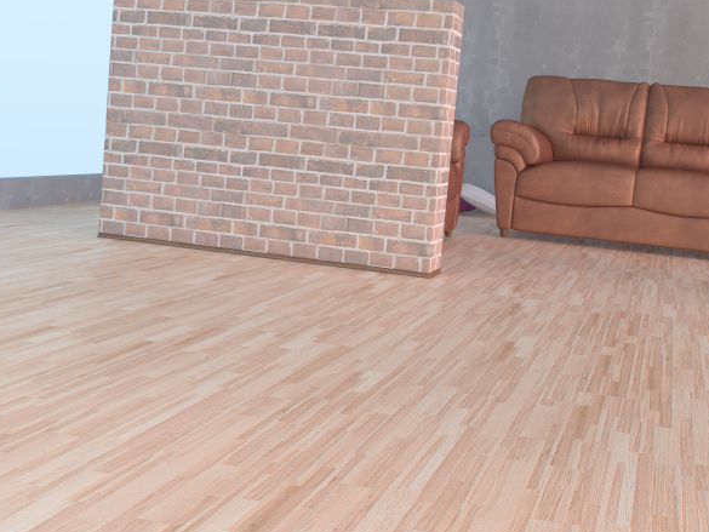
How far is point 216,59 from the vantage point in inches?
168

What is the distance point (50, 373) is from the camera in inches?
89.2

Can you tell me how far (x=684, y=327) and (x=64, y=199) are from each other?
3.50 meters

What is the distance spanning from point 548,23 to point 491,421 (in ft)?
18.8

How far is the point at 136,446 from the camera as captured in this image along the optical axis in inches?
72.5

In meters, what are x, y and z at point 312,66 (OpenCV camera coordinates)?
(-0.16, -0.78, 4.17)

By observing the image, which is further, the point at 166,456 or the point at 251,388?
the point at 251,388

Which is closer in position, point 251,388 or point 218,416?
point 218,416

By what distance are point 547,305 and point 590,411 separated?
1401 millimetres

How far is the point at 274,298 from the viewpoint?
3387 millimetres

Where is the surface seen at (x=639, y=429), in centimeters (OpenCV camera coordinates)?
(59, 34, 220)

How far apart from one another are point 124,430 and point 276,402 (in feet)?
1.19

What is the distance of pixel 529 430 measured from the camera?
213 centimetres

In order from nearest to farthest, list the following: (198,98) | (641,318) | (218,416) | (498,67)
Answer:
(218,416) < (641,318) < (198,98) < (498,67)

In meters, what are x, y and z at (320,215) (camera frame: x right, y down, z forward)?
(-0.13, -0.20, 4.22)

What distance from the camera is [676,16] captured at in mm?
7193

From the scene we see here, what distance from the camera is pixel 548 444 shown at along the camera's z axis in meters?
2.05

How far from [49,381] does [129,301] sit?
3.10ft

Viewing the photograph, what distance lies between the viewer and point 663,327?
3.46m

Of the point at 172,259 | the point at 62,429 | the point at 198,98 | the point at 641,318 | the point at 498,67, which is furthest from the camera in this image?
the point at 498,67

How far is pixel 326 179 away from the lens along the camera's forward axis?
165 inches

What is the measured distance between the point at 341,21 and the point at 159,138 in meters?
0.89

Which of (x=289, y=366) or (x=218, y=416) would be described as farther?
(x=289, y=366)
